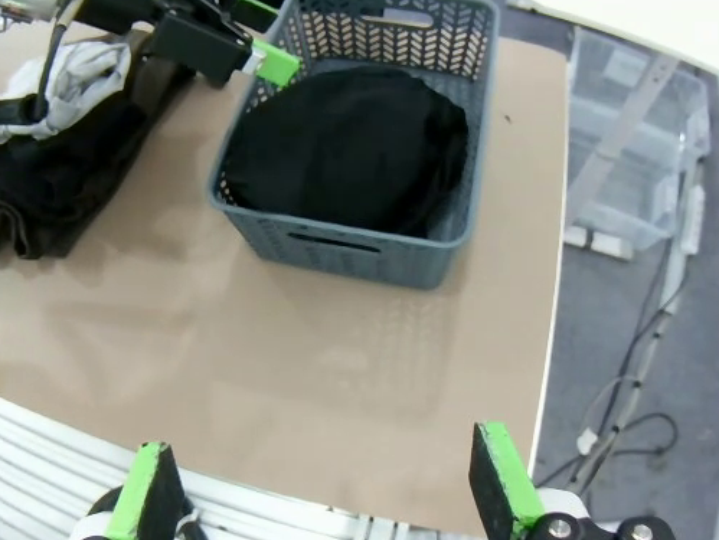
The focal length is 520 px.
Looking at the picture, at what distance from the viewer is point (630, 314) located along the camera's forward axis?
1400 millimetres

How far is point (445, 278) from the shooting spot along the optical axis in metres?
0.516

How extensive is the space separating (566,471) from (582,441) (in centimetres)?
9.3

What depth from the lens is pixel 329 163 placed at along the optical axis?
1.413 feet

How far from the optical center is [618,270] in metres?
1.451

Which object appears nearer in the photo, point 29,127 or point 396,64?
point 29,127

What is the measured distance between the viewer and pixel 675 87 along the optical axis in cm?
164.7

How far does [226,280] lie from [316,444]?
190 millimetres

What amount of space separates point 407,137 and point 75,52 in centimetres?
40.5

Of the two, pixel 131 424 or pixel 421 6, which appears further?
pixel 421 6

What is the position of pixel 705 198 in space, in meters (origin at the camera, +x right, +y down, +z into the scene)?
(1.193, -0.269, 1.527)

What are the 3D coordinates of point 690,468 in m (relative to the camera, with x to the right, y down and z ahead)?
(0.963, 0.553, 1.220)

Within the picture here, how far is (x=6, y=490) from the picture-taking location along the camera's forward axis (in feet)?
1.917

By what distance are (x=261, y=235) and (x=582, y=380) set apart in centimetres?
117.9

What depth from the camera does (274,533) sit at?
558 millimetres

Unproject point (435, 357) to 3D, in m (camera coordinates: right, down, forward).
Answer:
(0.073, 0.083, 0.489)

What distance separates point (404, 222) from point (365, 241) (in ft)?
0.256

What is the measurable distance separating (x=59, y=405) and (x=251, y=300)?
244mm

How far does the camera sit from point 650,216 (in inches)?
58.36

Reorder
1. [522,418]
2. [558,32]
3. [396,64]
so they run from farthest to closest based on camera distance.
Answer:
[558,32] > [396,64] > [522,418]

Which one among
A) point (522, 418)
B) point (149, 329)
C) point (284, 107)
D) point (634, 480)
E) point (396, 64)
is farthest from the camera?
point (634, 480)

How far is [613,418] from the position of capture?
1298 millimetres

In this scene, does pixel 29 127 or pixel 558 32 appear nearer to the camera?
pixel 29 127
